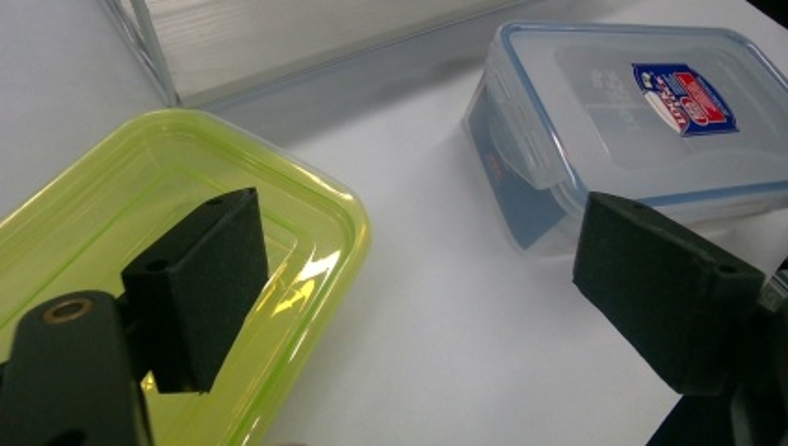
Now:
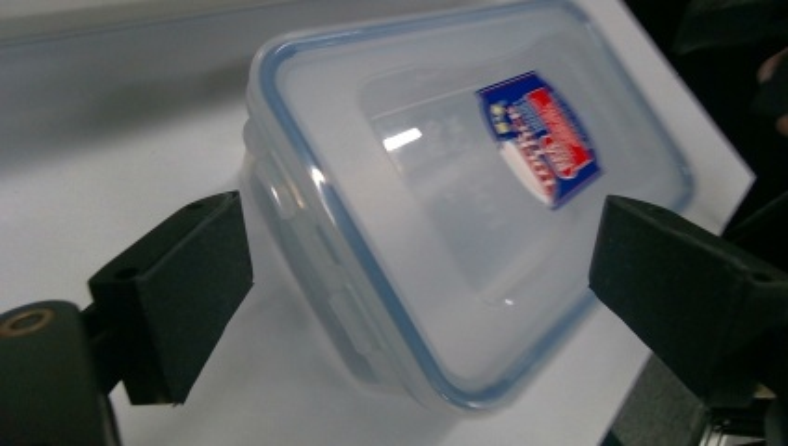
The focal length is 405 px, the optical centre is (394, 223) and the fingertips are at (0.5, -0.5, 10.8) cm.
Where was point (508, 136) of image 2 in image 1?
[652, 90]
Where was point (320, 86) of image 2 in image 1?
[530, 45]
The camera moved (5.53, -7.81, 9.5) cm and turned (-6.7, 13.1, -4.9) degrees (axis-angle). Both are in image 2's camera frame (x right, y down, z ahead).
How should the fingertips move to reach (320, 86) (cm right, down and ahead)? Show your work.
Same point in image 1: (530, 45)
Lens distortion: small
Corrected for the turn = (530, 45) rotated by (6.7, -13.1, 4.9) degrees = (454, 5)
Shift in x = 454 − 320 = 134 px
Pixels from centre = 454 − 394 = 60 px
Depth = (focal length × move right − pixels from centre × move ahead) / shift = (405 × 5.53 − 60 × 9.5) / 134 = (2239.65 − 570) / 134 = 1669.65 / 134 = 12.5 cm
Right of the camera = (x − centre x) × depth / focal length = (320 − 394) × 12.5 / 405 = -2.3 cm
Down from the camera = (y − centre y) × depth / focal length = (86 − 223) × 12.5 / 405 = -4.2 cm
From the fingertips = (right, down, depth) − fingertips = (-2.3, -4.2, 12.5) − (0.5, -0.5, 10.8) = (-2.8, -3.7, 1.7) cm
Would closing now pinch that exact spot? no
